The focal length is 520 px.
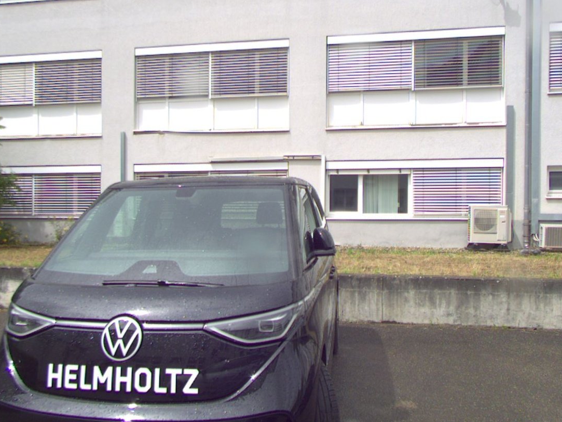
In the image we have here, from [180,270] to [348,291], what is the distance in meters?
5.11

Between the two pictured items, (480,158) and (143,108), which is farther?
(143,108)

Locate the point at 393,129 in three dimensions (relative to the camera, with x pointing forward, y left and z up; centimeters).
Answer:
(1296, -279, 195)

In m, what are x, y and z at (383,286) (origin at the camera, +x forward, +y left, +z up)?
(7.58, -1.49, -1.06)

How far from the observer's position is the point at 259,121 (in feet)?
44.7

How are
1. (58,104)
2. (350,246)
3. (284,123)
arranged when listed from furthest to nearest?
(58,104) > (284,123) > (350,246)

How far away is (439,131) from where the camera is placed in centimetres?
1281

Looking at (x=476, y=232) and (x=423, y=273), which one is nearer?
(x=423, y=273)

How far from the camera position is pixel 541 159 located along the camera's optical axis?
12.4 m

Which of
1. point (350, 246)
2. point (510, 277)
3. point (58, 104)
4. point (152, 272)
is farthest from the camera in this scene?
point (58, 104)

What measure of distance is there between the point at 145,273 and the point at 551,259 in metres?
9.32

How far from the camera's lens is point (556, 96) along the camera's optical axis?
12396 millimetres

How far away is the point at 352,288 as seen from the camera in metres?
7.64

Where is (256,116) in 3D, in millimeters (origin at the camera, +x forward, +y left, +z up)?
(13625, 666, 2393)

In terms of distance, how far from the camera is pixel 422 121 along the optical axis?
13011mm

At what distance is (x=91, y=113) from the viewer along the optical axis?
47.2 ft

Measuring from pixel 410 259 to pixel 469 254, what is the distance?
6.13 ft

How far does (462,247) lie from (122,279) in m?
11.0

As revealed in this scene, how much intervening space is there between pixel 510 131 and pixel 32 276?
1186cm

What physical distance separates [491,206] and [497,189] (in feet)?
2.40

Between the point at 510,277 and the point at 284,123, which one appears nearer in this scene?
the point at 510,277

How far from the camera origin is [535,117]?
1242 cm

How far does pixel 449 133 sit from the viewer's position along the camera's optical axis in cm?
1277
